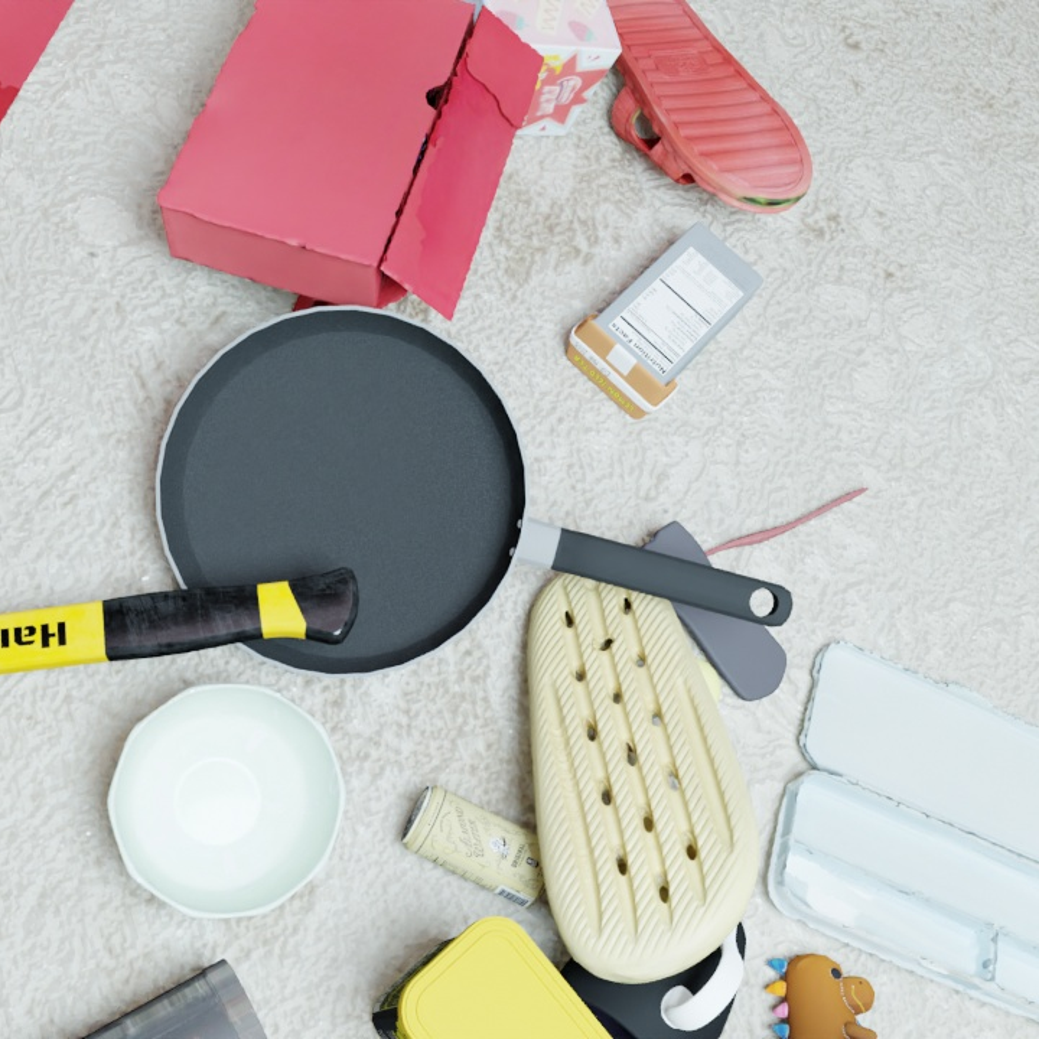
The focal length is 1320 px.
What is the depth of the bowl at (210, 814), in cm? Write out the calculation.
Edge pixels: (106, 801), (344, 801)
True span: about 12.3 cm
Apparent span = 344 - 106 = 238 px
Distance from the camera = focal length * true span / apparent span = 1320 * 12.3 / 238 = 68.2 cm
